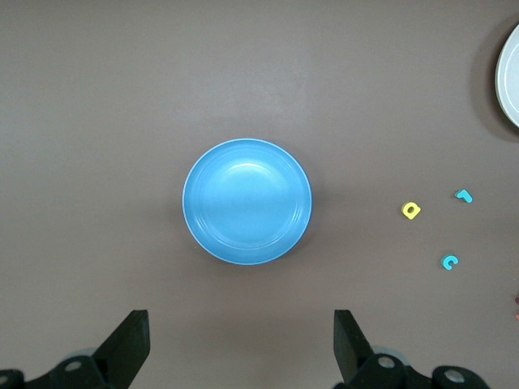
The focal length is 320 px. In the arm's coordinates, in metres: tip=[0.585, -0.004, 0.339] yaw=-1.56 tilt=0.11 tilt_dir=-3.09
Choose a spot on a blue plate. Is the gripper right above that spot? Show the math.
Blue plate: pixel (247, 194)
Going straight down, the gripper lands at: (254, 194)
Gap right in the image ≈ -0.010 m
Gap up in the image ≈ 0.000 m
Image right, in the arm's axes = (cos(yaw), sin(yaw)) = (cos(-1.56), sin(-1.56)) = (0.011, -1.000)
Image up, in the arm's axes = (-sin(yaw), cos(yaw)) = (1.000, 0.011)
Move = gap right * image right + gap up * image up = -0.010 * (0.011, -1.000) + 0.000 * (1.000, 0.011) = (0.000, 0.010) m
Goal = tip + move = (0.585, -0.004) + (0.000, 0.010) = (0.585, 0.006) m
Length of the move = sqrt(0.000^2 + 0.010^2) = 0.010 m
Lined up (within 0.02 m)? 0.010 < 0.02, so yes
